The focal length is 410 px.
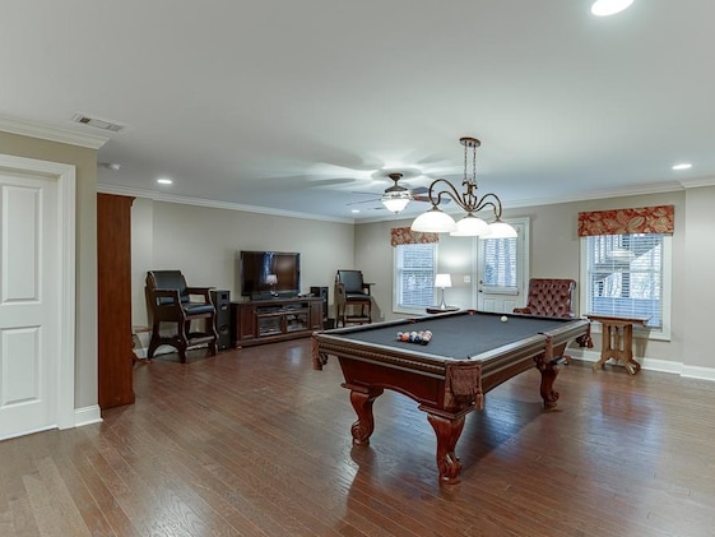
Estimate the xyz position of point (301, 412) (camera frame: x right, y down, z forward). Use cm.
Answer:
(-52, 135, 384)

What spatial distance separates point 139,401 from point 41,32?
332 centimetres

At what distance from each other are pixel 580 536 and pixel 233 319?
18.6 feet

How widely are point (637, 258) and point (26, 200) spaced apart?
6.93m

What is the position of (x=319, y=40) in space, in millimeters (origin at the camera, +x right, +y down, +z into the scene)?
(-188, -1131, 2030)

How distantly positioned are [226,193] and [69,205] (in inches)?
115

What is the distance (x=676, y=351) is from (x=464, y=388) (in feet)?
15.4

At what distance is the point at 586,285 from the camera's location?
594cm

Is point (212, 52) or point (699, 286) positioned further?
point (699, 286)

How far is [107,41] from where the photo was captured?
206 centimetres

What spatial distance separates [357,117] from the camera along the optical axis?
3081 mm

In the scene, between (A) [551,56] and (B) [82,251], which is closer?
(A) [551,56]

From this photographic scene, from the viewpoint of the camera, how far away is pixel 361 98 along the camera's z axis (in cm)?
273

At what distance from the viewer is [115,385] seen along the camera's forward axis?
156 inches

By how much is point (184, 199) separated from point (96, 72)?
14.4 feet

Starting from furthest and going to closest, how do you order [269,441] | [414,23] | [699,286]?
[699,286] → [269,441] → [414,23]

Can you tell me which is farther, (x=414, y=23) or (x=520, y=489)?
(x=520, y=489)

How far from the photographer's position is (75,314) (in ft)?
11.4

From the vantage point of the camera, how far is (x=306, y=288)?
27.7ft

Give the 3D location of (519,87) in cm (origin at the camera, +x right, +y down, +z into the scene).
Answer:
(101, -113, 253)

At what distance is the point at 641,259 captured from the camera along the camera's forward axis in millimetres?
5557

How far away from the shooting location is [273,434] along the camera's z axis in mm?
3323

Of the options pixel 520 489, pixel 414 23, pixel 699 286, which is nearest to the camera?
pixel 414 23
